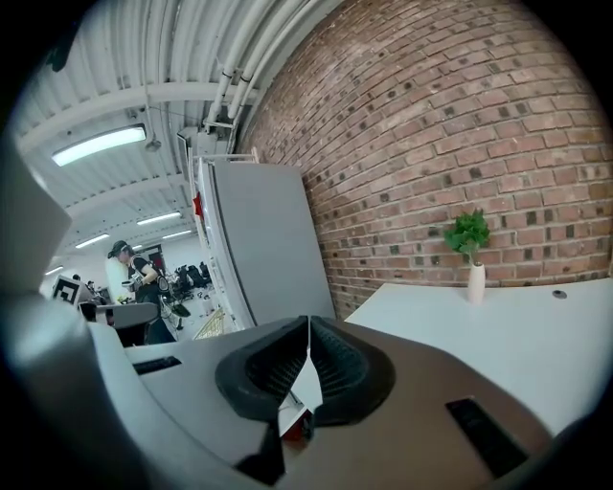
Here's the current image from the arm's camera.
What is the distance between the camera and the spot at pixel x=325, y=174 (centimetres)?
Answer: It's roughly 77.9 centimetres from the lens.
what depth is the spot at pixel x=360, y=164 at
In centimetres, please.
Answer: Estimated at 60.5 centimetres.
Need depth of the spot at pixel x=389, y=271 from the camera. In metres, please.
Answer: The spot at pixel x=389, y=271 sits about 0.636 metres away.
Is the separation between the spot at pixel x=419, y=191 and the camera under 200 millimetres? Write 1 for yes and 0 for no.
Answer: 0
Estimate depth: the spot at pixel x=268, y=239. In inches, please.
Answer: About 26.4 inches from the camera.
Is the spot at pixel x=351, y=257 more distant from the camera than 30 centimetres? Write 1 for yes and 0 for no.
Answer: 1
